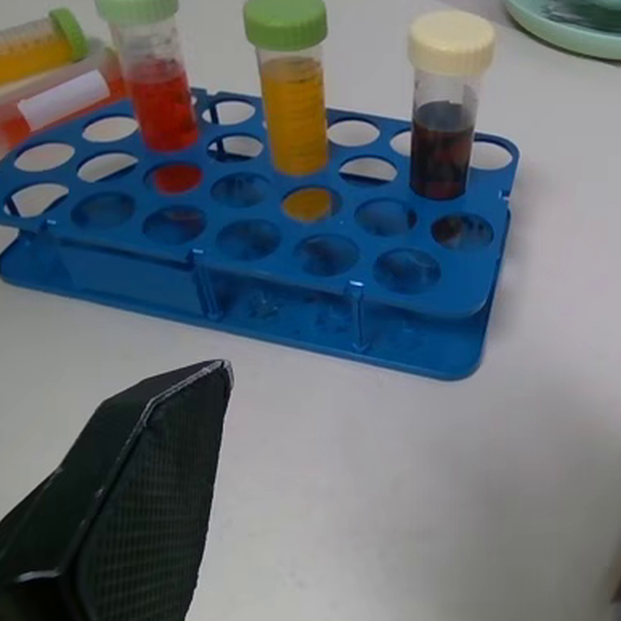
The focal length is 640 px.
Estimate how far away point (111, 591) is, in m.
0.062
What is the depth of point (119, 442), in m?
0.068
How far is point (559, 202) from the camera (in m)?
0.359
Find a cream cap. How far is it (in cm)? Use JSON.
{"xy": [451, 42], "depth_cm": 24.1}
